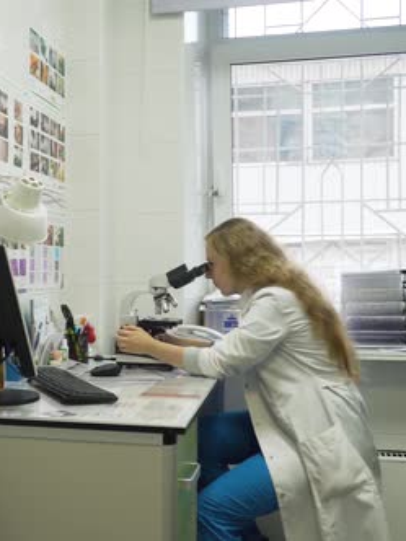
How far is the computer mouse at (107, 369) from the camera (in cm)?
215.2
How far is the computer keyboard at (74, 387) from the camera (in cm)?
173.7
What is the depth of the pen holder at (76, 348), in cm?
243.4
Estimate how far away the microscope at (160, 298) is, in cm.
262.7
